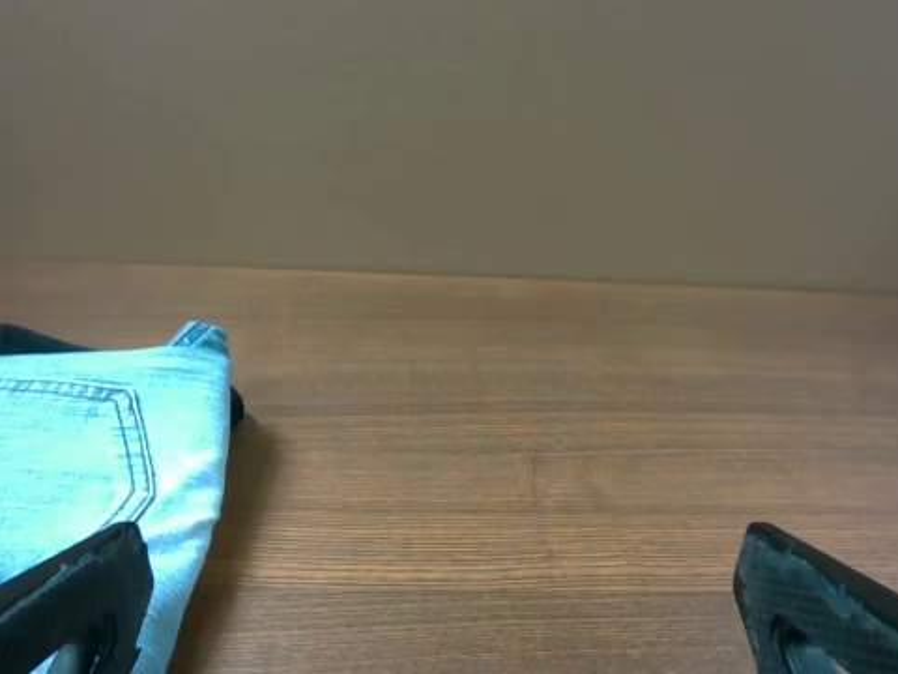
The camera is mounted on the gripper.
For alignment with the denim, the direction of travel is left.
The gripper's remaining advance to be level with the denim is 15.4 centimeters.
